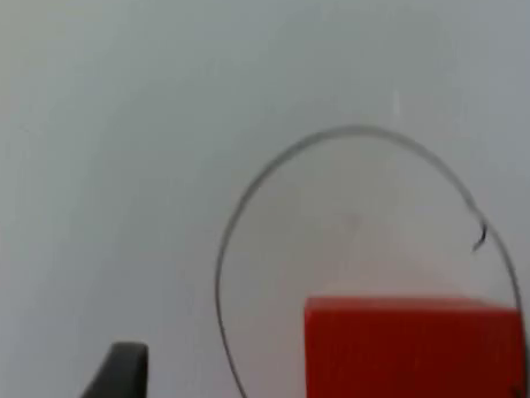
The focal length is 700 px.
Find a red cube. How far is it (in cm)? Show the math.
Position in the image: (417, 380)
Opposite edges: (306, 380), (524, 380)
Apparent size = 524 - 306 = 218 px
Actual size: about 5.0 cm
Distance = focal length * actual size / apparent size = 700 * 5.0 / 218 = 16.1 cm
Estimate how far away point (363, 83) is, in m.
0.22
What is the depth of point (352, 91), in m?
0.22
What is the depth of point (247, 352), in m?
0.22
